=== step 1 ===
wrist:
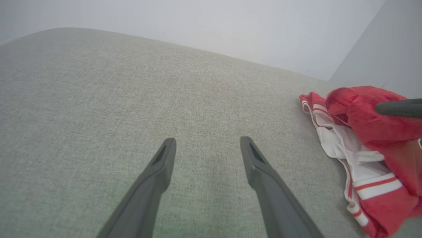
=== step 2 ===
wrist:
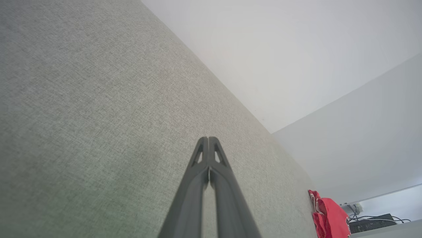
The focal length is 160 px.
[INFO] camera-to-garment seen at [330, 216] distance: 39.0 cm
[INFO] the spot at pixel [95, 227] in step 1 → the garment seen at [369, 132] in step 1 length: 26.3 cm
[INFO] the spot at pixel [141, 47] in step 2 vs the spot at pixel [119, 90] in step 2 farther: the spot at pixel [141, 47] in step 2
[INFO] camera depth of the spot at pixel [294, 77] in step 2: 59.4 cm
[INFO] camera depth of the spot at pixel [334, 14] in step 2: 44.8 cm
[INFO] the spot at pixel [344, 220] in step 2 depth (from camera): 42.8 cm
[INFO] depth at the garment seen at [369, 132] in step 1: 16.1 cm
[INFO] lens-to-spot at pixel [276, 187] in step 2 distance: 31.5 cm
